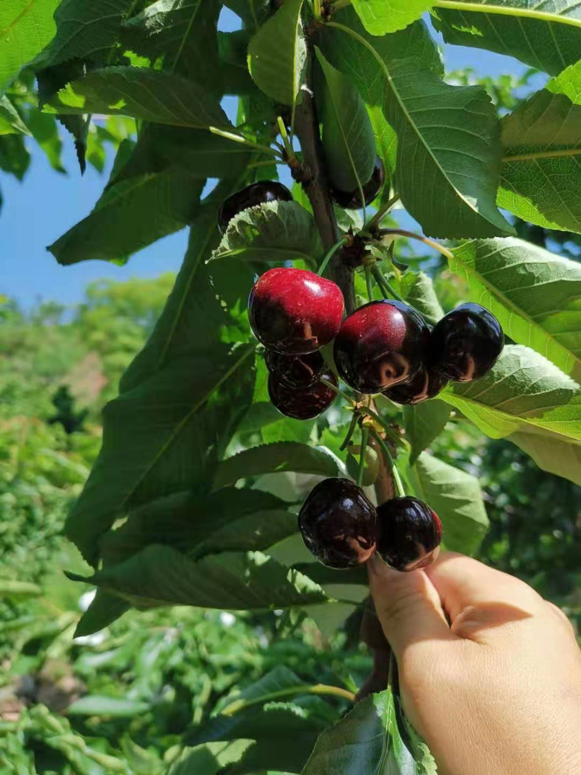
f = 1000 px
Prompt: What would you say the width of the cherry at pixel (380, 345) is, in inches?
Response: 1.0 inches

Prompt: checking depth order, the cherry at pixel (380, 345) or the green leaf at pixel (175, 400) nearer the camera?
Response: the cherry

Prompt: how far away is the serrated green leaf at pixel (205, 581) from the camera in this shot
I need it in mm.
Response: 308 millimeters

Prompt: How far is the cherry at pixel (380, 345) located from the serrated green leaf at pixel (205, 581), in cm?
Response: 10.5 centimeters

